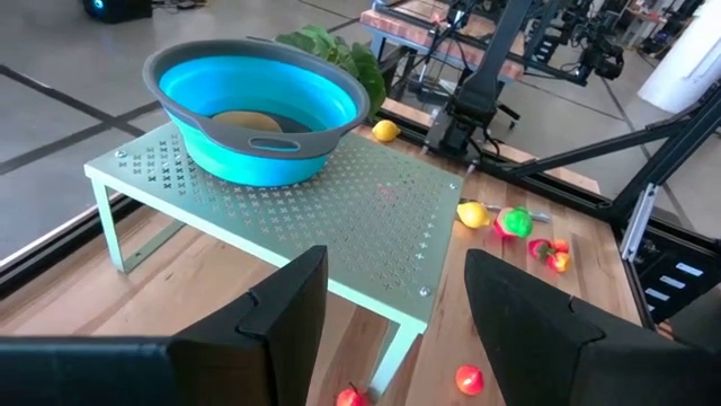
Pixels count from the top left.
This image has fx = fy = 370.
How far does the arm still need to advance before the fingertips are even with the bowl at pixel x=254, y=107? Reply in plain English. It's 33.4 cm.
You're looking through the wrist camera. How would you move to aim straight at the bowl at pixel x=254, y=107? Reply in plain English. Move 13.6 cm left and 1.9 cm up to align with the bowl at pixel x=254, y=107.
